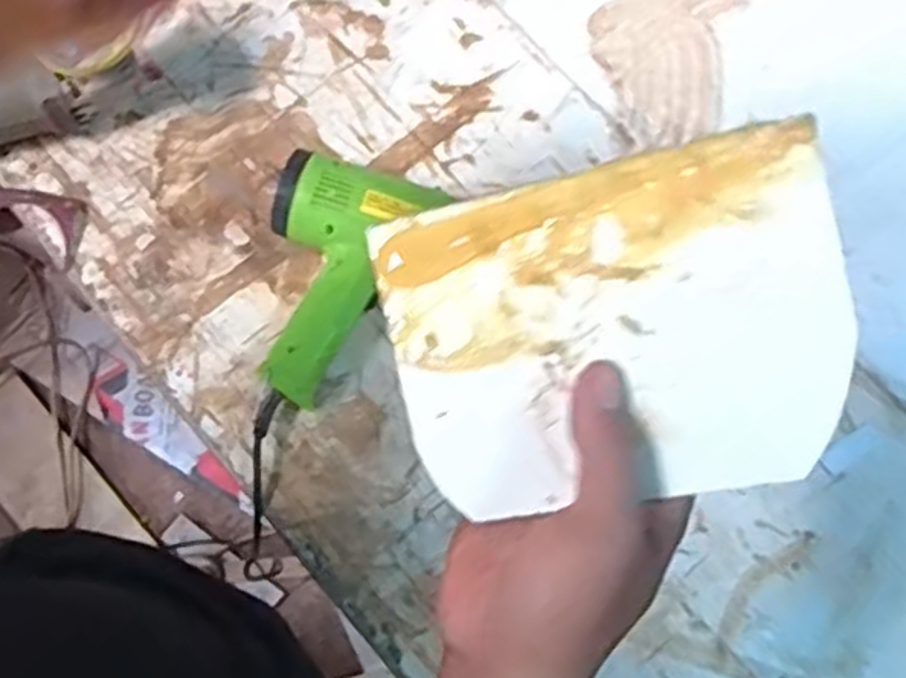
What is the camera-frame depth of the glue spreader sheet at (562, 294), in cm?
32.9
